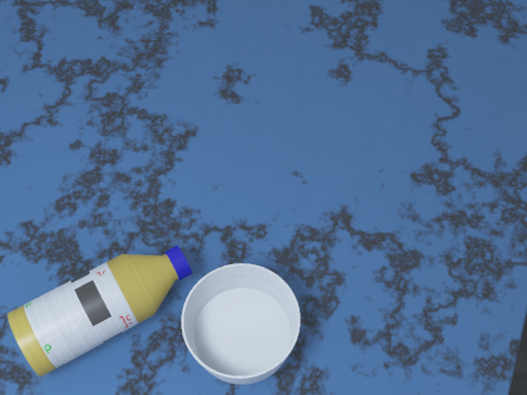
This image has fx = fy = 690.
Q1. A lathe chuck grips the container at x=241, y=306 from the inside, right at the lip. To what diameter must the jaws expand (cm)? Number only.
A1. 9.8

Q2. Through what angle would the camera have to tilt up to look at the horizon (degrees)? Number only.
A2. 62

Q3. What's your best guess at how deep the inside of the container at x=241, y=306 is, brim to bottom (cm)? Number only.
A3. 4.3

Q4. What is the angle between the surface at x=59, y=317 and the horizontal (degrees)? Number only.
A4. 10

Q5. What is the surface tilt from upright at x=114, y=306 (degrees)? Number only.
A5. 54

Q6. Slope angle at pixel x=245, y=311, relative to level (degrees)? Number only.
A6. 0

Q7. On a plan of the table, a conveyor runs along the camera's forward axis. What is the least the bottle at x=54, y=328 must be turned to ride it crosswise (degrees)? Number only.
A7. 31

